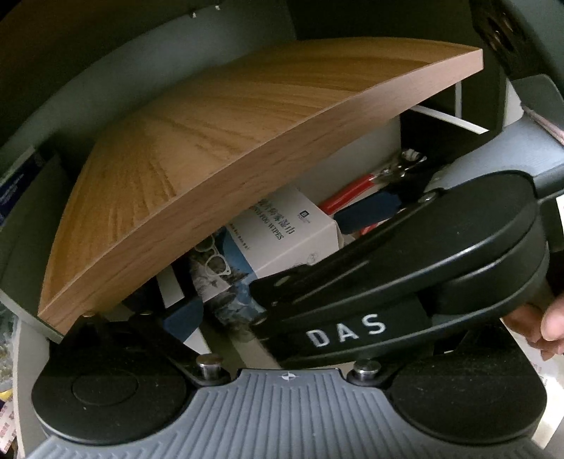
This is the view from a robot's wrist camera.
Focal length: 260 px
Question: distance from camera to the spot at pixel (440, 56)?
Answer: Roughly 15.5 cm

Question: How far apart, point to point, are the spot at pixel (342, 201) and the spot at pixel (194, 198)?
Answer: Roughly 20.5 cm

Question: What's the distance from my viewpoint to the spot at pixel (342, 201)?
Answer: Roughly 28.1 cm

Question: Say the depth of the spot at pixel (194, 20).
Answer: Roughly 47.3 cm

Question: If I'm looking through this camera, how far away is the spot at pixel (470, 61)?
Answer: Roughly 16.4 cm

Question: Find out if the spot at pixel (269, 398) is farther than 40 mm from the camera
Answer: Yep

